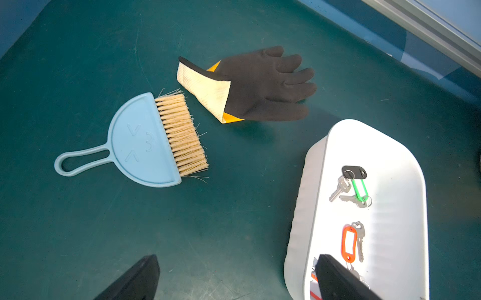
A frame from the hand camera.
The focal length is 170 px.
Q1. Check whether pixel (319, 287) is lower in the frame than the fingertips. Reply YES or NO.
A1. YES.

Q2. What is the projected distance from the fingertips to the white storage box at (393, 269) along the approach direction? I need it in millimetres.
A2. 73 millimetres.

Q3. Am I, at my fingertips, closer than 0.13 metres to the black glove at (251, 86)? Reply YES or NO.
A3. NO.

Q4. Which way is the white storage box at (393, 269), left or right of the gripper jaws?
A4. Right.

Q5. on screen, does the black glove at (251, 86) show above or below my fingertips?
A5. Above.

